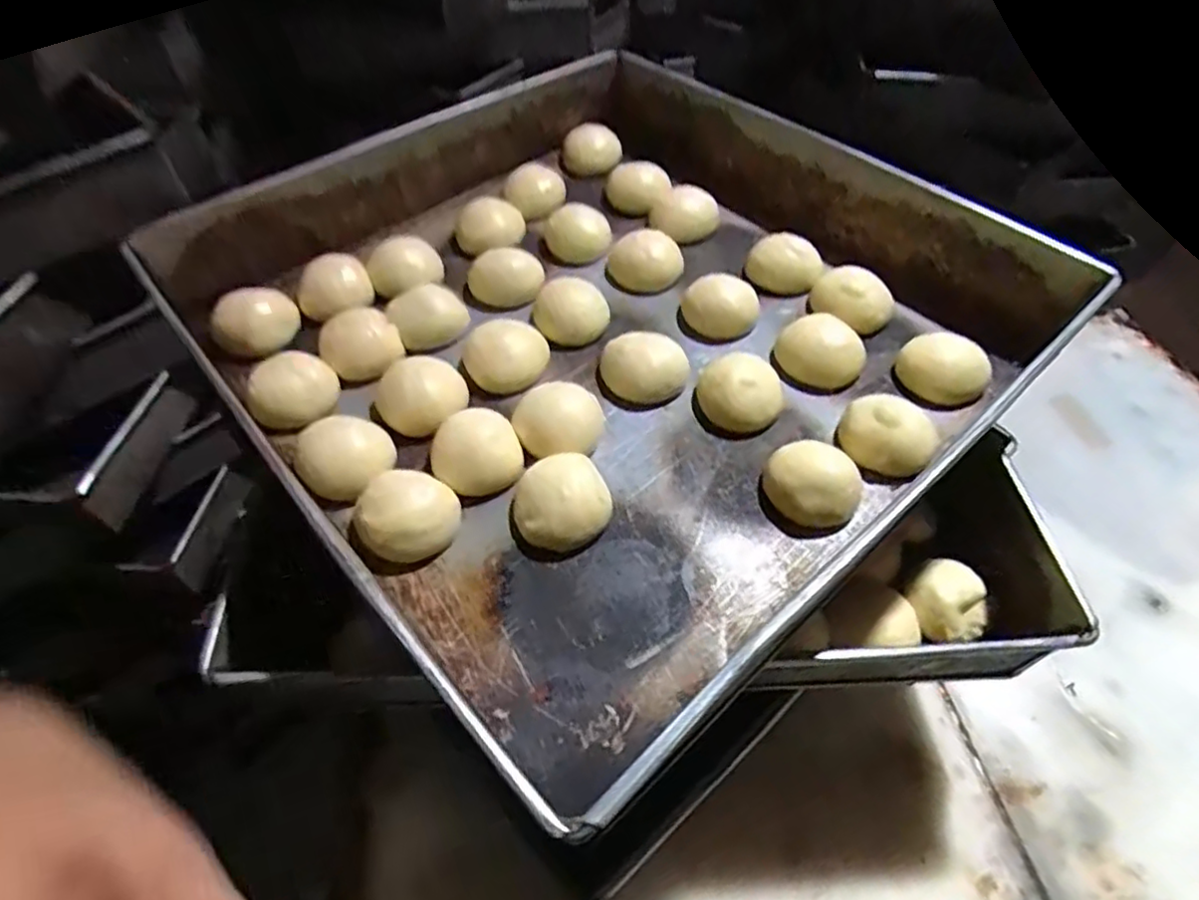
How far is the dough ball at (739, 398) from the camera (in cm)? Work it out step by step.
Edge pixels: (694, 394), (784, 394)
True size ≈ 5.1 cm
Size in the image = 784 - 694 = 90 px
Focal length ≈ 650 px
Distance = focal length · true size / size in the image = 650 · 5.1 / 90 = 36.8 cm
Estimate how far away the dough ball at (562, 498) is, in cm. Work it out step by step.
Edge pixels: (510, 507), (613, 507)
True size ≈ 5.1 cm
Size in the image = 613 - 510 = 103 px
Distance = focal length · true size / size in the image = 650 · 5.1 / 103 = 32.2 cm
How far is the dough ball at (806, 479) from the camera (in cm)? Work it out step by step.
Edge pixels: (761, 485), (863, 485)
True size ≈ 5.1 cm
Size in the image = 863 - 761 = 102 px
Distance = focal length · true size / size in the image = 650 · 5.1 / 102 = 32.5 cm
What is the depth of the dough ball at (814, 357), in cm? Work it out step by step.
Edge pixels: (772, 353), (866, 353)
True size ≈ 5.6 cm
Size in the image = 866 - 772 = 94 px
Distance = focal length · true size / size in the image = 650 · 5.6 / 94 = 38.7 cm
